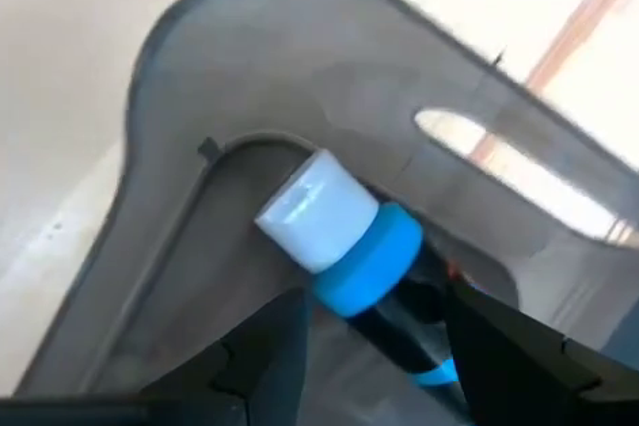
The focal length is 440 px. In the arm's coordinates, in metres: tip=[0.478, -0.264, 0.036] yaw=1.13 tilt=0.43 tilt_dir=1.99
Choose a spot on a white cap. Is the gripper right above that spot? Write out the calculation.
White cap: pixel (337, 231)
Going straight down, the gripper lands at: (380, 296)
Offset right in the image ≈ -0.010 m
Offset up in the image ≈ 0.016 m
Image right, in the arm's axes = (cos(yaw), sin(yaw)) = (cos(1.13), sin(1.13)) = (0.427, 0.904)
Image up, in the arm's axes = (-sin(yaw), cos(yaw)) = (-0.904, 0.427)
Move = offset right × image right + offset up × image up = -0.010 × (0.427, 0.904) + 0.016 × (-0.904, 0.427) = (-0.019, -0.002) m
New position = tip + move = (0.478, -0.264) + (-0.019, -0.002) = (0.459, -0.266) m
Length of the move = √((-0.019)² + (-0.002)²) = 0.019 m
Lined up (within 0.02 m)? 0.019 < 0.02, so yes
